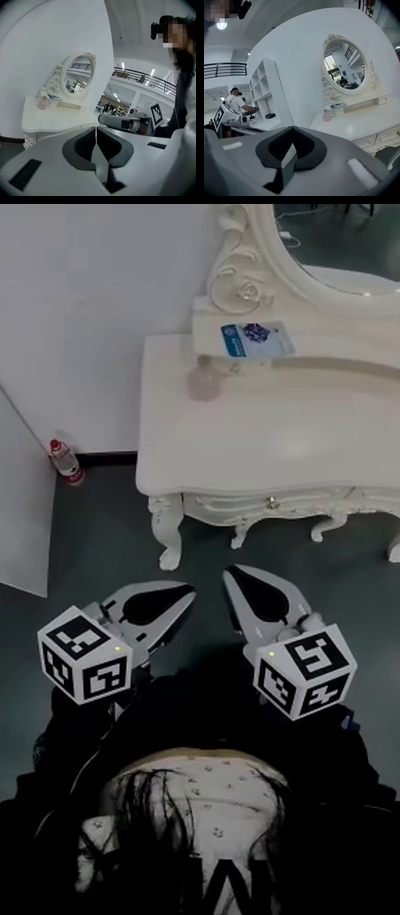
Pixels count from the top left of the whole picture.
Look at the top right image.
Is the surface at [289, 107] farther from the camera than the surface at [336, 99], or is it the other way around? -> surface at [289, 107]
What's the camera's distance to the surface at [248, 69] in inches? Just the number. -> 75.8
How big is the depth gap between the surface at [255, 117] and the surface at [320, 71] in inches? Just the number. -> 30.7
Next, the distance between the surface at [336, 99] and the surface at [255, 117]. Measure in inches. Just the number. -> 82.4
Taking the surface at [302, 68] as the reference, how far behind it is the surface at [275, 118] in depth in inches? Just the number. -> 12.6
